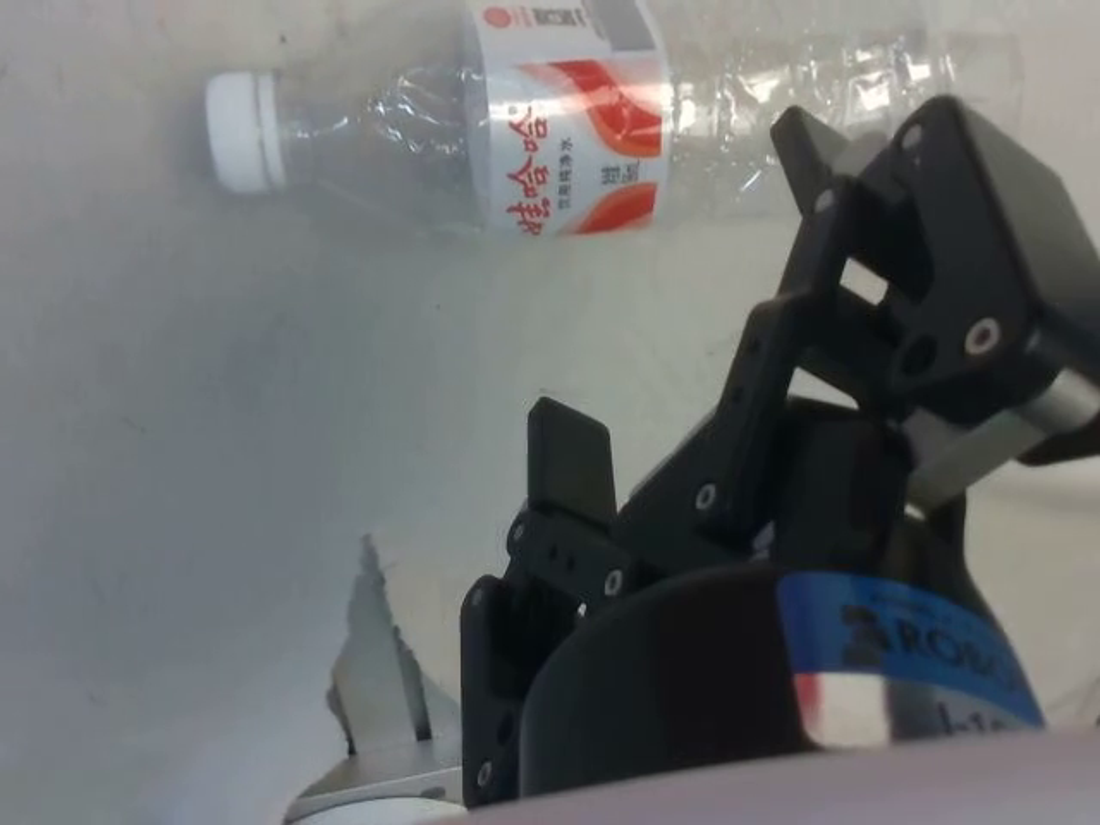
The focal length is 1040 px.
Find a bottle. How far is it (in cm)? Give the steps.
Location: (566, 121)
Opposite edges: (208, 117), (1014, 117)
Span in the image = 1014 − 208 = 806 px
Real span ≈ 22.1 cm
Distance = focal length × real span / span in the image = 1040 × 22.1 / 806 = 28.5 cm
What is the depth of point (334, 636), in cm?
48.1
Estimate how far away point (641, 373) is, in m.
0.414
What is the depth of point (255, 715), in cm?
50.6
